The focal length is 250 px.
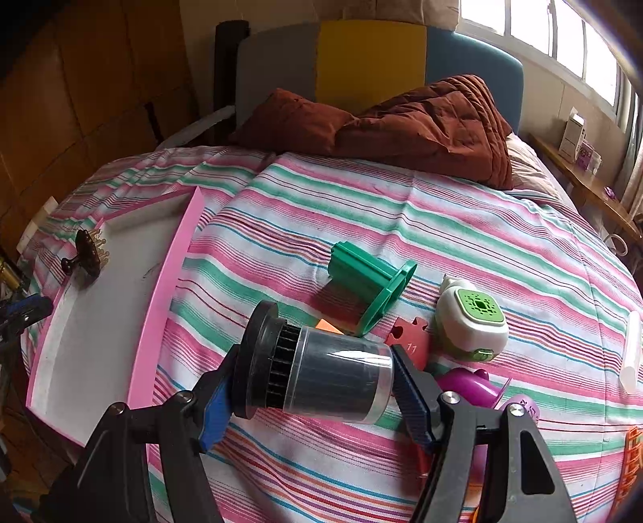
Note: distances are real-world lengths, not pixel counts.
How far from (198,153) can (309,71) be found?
59.2cm

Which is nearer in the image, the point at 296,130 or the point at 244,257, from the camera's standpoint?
the point at 244,257

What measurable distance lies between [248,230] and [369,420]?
0.213 m

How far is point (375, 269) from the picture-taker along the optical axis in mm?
177

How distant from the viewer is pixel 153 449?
11.8 cm

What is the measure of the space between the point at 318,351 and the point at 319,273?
0.124 m

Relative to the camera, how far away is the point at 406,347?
0.159m

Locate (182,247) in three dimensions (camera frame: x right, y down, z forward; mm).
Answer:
(-136, -34, 223)

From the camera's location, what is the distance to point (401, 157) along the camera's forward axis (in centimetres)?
32.4

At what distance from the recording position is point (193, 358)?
16.2cm

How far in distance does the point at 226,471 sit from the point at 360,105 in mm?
970

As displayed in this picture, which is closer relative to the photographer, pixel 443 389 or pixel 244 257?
pixel 443 389

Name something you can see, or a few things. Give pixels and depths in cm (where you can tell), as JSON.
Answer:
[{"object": "green spool", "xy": [372, 283], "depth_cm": 17.4}, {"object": "brown quilt", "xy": [402, 120], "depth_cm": 30.6}, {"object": "wooden shelf", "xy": [582, 180]}, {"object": "clear sleeve", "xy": [318, 366]}]

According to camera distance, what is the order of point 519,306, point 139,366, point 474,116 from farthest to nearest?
point 474,116 → point 519,306 → point 139,366

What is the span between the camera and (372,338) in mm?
179

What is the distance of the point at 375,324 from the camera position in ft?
0.608

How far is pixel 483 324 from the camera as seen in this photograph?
0.433 feet

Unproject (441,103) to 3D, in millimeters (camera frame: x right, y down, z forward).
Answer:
(241, -340, 338)
